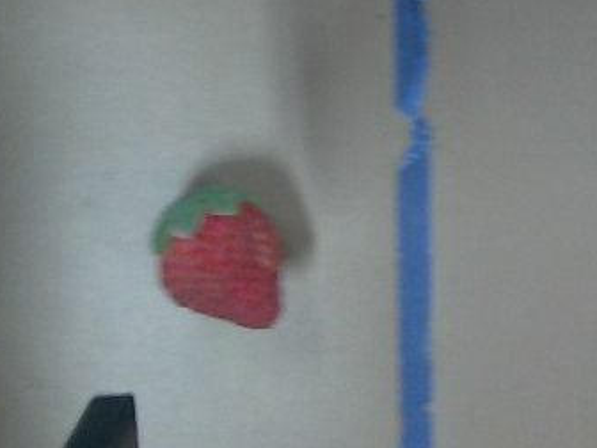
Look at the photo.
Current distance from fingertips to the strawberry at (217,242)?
Right now, the strawberry at (217,242) is 6.0 centimeters from the gripper tips.
